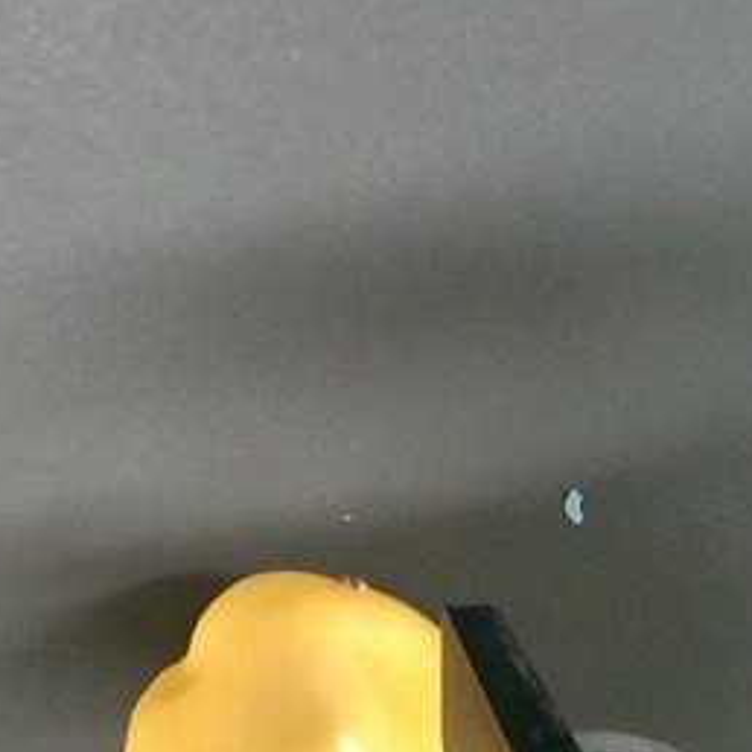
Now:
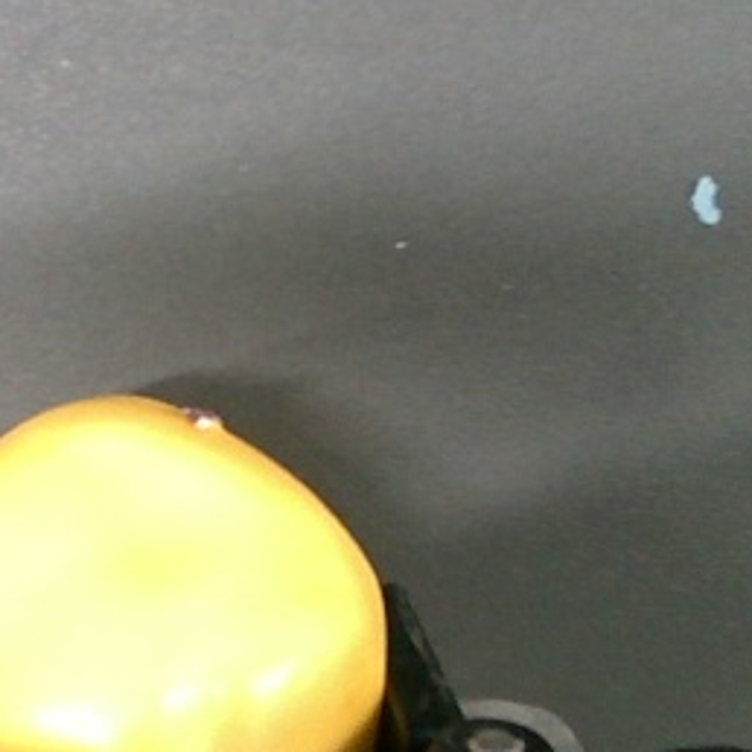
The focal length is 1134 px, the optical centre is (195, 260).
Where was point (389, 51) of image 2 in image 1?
[348, 378]
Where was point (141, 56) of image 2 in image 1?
[167, 365]
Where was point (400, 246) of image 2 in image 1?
[345, 517]
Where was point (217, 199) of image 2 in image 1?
[213, 472]
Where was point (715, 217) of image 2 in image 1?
[578, 517]
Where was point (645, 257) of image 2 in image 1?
[524, 541]
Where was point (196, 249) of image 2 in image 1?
[195, 505]
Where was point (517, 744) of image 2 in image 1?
on the gripper
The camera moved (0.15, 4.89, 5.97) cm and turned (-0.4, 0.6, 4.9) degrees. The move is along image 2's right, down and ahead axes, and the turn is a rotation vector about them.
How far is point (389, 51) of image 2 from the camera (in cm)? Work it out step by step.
Match in image 1: (348, 378)
Lens distortion: small
With the camera's turn undone = (348, 378) rotated by (0.4, -0.6, -4.9) degrees = (345, 357)
Disparity in y = 357 - 51 = 306 px
Pixels from centre = 357 - 260 = 97 px
Depth = (focal length * move down - pixels from centre * move ahead) / disparity = (1134 * 4.89 - 97 * 5.97) / 306 = (5545.26 - 579.09) / 306 = 4966.17 / 306 = 16.2 cm
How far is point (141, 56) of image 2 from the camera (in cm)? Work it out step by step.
Match in image 1: (167, 365)
Lens distortion: small
With the camera's turn undone = (167, 365) rotated by (0.4, -0.6, -4.9) degrees = (164, 360)
Disparity in y = 360 - 56 = 304 px
Pixels from centre = 360 - 260 = 100 px
Depth = (focal length * move down - pixels from centre * move ahead) / disparity = (1134 * 4.89 - 100 * 5.97) / 304 = (5545.26 - 597) / 304 = 4948.26 / 304 = 16.3 cm
